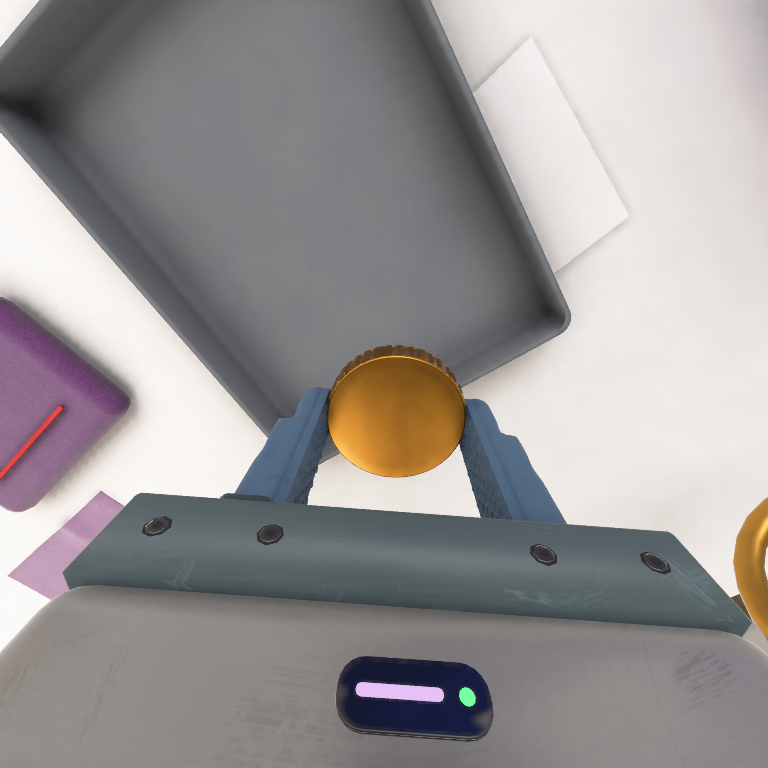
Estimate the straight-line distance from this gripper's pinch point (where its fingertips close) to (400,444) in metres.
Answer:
0.016

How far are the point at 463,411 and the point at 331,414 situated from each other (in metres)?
0.053

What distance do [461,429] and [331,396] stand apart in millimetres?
55

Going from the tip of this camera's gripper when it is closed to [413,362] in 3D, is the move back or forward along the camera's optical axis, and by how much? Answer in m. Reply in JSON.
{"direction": "back", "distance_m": 0.024}

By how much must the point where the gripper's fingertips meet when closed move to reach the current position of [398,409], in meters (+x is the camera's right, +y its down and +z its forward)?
(0.001, -0.003, -0.016)

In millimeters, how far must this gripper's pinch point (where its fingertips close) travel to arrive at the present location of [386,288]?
100

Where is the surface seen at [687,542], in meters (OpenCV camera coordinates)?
(0.269, 0.140, 0.325)

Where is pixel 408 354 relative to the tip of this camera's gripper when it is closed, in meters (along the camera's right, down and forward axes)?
(0.004, -0.024, -0.021)

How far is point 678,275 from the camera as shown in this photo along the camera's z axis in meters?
0.233

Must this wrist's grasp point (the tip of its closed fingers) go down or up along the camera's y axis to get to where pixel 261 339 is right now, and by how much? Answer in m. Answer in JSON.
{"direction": "up", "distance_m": 0.043}

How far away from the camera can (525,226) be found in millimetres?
188

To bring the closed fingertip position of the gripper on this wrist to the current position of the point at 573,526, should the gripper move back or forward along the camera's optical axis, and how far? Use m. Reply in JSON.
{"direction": "back", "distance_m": 0.089}

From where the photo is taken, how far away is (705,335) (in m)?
0.248

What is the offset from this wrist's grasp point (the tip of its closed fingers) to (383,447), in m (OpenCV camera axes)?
(-0.005, 0.014, -0.008)

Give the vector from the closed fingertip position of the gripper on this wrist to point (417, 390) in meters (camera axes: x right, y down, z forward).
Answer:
(0.008, -0.010, -0.019)

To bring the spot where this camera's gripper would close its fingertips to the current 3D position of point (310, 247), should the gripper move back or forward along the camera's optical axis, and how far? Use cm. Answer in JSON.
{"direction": "forward", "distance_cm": 6.0}

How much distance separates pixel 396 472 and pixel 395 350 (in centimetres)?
5.4

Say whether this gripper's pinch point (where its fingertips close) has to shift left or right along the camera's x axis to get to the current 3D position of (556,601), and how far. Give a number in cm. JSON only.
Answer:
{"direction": "right", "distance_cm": 2.3}

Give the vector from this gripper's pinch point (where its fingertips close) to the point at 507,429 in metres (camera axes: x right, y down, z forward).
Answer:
(0.090, 0.022, 0.118)

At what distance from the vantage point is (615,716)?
0.045 meters
